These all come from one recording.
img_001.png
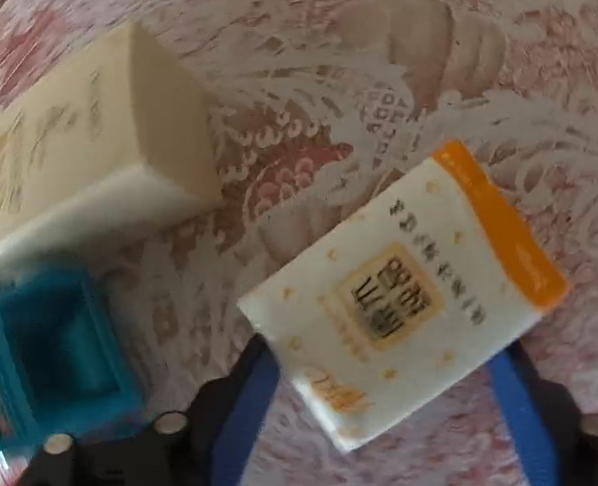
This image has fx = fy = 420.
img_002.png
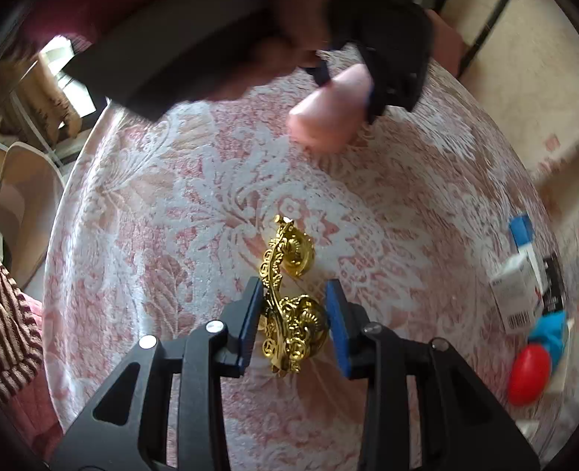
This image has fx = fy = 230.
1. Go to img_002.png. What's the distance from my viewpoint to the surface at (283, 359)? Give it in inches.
3.6 inches
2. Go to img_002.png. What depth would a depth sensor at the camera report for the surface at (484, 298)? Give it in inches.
5.0 inches
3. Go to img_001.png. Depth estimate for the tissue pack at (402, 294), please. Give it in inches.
4.4 inches
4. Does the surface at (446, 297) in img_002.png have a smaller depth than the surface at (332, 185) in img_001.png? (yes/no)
Yes
